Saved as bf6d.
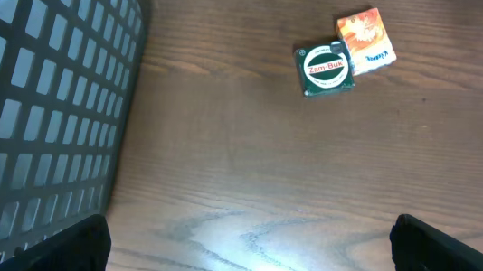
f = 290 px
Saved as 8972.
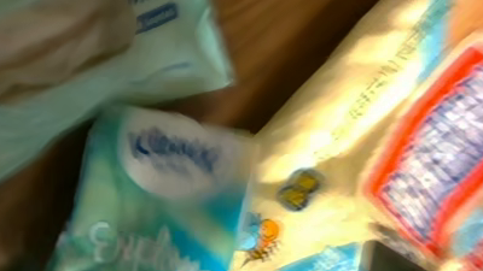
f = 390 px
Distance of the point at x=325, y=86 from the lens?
approx. 6 in
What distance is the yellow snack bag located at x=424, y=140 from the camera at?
approx. 7 in
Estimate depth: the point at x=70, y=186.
approx. 5 in
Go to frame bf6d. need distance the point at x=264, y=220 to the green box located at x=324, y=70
approx. 8 in
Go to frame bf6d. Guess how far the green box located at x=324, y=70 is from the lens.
approx. 14 in
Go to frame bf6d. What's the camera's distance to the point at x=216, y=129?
approx. 16 in
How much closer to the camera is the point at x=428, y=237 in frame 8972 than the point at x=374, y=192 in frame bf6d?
8 in
